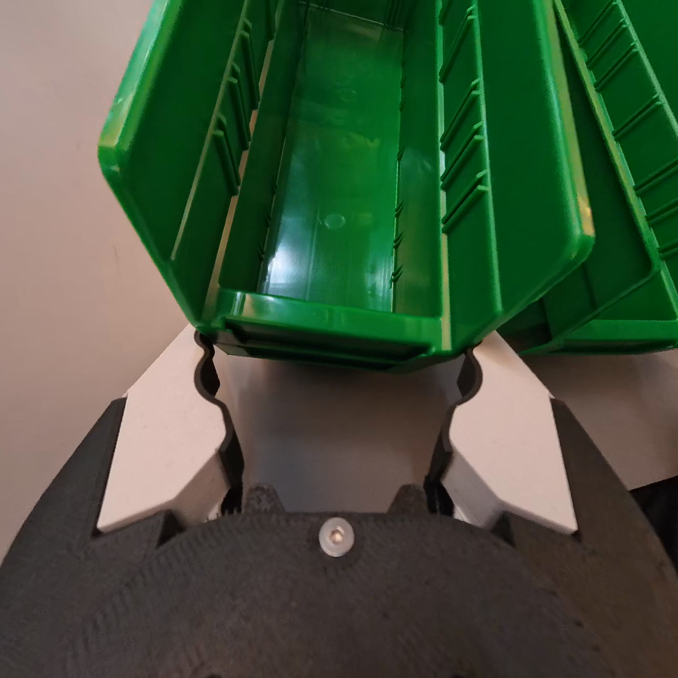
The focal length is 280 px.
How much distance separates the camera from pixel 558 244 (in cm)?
7.0

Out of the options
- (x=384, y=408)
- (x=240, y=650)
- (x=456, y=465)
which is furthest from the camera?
(x=384, y=408)

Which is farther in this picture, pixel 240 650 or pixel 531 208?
pixel 531 208

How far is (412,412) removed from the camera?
0.585ft

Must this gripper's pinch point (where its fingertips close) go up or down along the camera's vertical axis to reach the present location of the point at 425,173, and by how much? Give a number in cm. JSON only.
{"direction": "up", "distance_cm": 6.8}

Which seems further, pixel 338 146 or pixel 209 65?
pixel 338 146

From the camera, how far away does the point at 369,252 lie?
0.170m

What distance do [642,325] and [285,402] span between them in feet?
0.680

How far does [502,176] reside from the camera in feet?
0.306

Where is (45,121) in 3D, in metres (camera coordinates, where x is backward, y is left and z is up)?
(-0.192, 0.198, 0.146)

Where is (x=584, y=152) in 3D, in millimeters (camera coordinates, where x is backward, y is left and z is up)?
(-137, -118, 90)

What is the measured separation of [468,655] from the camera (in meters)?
0.038

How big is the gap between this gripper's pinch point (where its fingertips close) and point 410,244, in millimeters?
51

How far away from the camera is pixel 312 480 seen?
158 mm

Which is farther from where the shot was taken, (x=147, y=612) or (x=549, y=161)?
(x=549, y=161)

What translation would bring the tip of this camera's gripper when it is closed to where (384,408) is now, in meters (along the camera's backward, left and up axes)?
(-0.024, -0.028, -0.059)

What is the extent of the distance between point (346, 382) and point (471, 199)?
0.378ft

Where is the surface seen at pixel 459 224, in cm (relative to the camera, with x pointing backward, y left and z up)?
(-11.5, -4.9, 4.6)

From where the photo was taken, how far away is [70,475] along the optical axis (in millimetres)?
62

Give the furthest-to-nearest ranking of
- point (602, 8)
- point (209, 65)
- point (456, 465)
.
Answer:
point (602, 8)
point (209, 65)
point (456, 465)

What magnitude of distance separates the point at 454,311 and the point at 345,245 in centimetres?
8.5

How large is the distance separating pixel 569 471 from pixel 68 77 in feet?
1.169

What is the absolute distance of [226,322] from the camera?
0.102 m

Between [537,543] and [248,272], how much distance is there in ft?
0.441

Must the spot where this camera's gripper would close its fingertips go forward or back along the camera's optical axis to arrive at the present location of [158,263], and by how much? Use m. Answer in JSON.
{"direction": "back", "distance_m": 0.077}

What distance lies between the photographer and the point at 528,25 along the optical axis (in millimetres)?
90

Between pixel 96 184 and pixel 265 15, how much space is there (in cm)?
14.3
